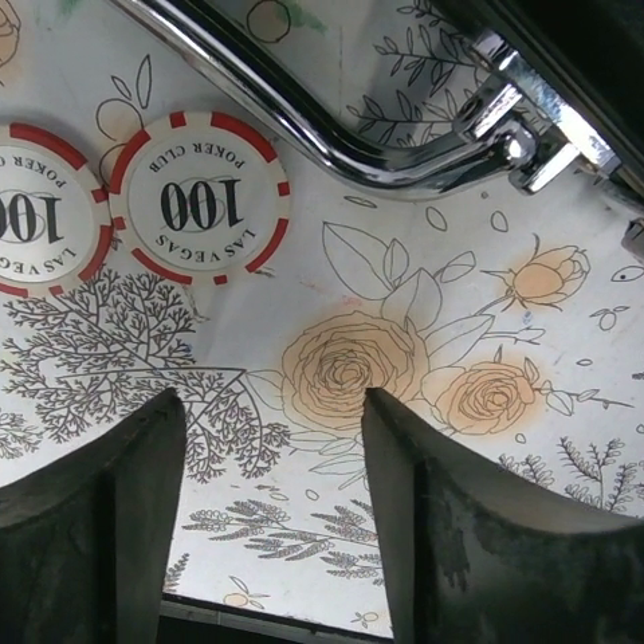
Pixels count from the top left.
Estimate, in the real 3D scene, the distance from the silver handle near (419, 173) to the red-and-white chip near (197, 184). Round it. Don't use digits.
five centimetres
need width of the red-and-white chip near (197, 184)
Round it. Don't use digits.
four centimetres
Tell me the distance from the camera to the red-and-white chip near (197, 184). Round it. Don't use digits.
thirteen centimetres
